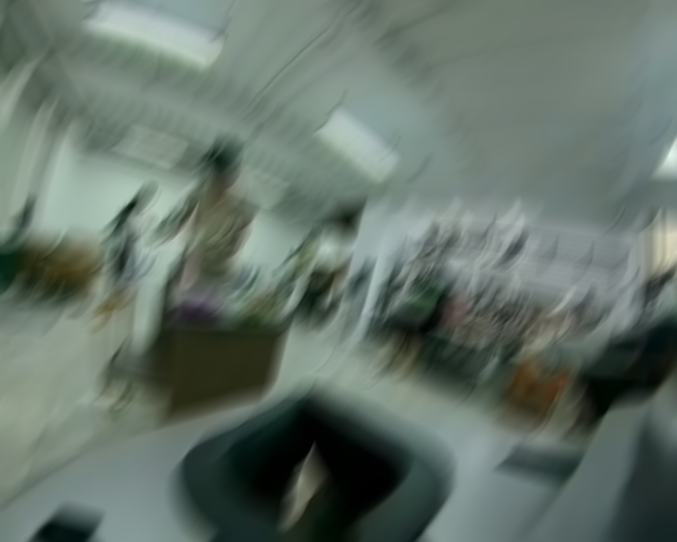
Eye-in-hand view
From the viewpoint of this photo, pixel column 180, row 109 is 240 centimeters away.
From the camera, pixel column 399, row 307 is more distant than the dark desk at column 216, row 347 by 216 centimeters.
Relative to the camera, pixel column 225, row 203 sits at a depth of 133 centimeters.
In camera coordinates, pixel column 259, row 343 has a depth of 84 centimeters.
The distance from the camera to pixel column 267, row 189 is 454 centimeters.
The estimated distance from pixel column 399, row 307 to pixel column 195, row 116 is 406 centimeters.
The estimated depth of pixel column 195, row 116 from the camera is 262 centimeters.
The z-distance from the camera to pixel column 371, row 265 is 406 centimeters.
